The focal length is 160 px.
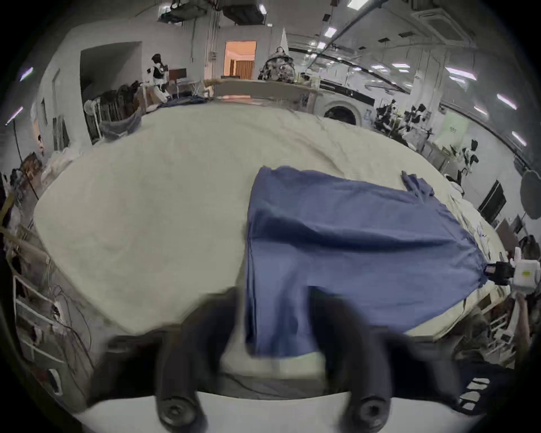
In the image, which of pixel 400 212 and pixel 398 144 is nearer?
pixel 400 212

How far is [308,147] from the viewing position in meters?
0.398

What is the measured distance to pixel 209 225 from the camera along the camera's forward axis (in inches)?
7.80

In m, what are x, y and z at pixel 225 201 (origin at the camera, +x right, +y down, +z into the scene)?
(-0.066, -0.022, 0.227)

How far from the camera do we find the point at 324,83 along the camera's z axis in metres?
1.061

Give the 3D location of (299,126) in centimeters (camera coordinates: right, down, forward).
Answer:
(10.6, -33.9, 53.6)

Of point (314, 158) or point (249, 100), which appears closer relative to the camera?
point (314, 158)

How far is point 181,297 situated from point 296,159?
0.332m

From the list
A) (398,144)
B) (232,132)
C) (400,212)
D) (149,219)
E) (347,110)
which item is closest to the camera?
(149,219)

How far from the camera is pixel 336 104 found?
3.899 feet

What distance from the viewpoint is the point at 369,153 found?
0.484 m

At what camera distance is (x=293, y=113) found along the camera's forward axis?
0.727 m

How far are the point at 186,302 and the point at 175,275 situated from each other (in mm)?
33

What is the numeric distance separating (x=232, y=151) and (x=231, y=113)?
0.389 m

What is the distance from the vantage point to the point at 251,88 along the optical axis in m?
0.812

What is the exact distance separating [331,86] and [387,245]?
154.6 centimetres

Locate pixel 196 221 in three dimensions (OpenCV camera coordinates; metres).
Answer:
(-0.098, 0.006, 0.198)

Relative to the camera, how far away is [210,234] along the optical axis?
19.0cm

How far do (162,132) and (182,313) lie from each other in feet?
1.657

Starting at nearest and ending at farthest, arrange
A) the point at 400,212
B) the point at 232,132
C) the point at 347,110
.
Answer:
the point at 400,212, the point at 232,132, the point at 347,110

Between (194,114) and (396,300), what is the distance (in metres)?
0.802

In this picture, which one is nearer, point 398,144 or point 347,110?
point 398,144

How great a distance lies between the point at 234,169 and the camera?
28.3cm
